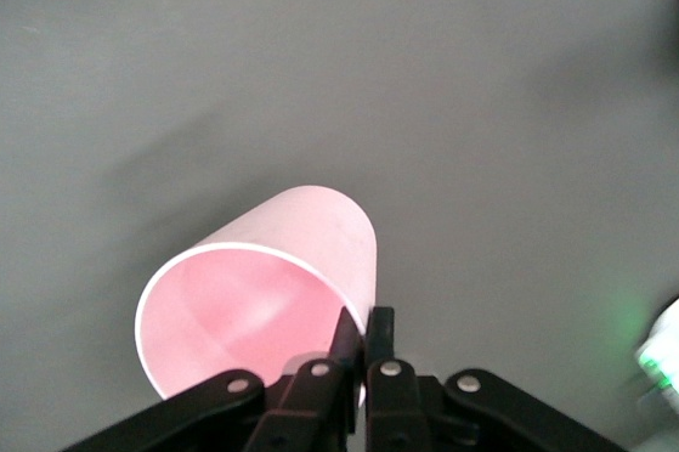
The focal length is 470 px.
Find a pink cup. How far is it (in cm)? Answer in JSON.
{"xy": [252, 300], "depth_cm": 21.9}
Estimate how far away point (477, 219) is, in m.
0.594
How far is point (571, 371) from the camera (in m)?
0.701
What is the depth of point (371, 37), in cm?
50.4
